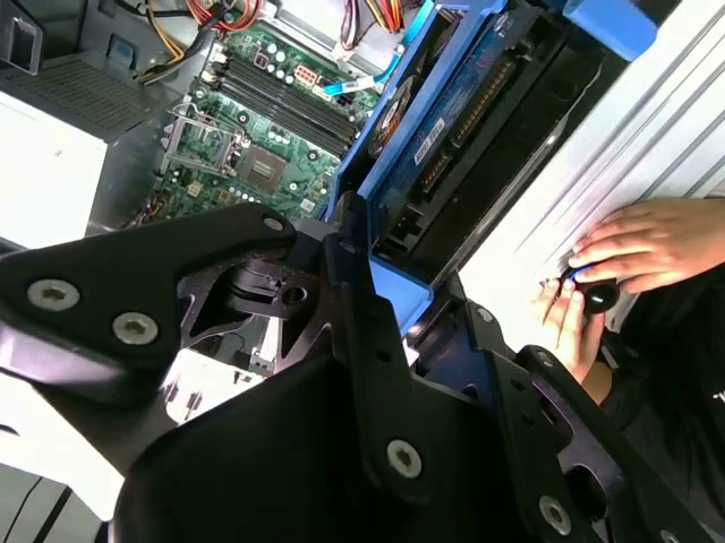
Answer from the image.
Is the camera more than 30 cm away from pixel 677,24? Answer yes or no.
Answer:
yes
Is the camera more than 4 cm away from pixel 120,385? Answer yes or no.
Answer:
yes
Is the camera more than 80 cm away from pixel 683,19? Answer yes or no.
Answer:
no
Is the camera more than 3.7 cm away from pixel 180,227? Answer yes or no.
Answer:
yes
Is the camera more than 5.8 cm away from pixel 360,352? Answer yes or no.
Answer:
yes
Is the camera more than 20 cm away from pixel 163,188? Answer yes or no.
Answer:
yes
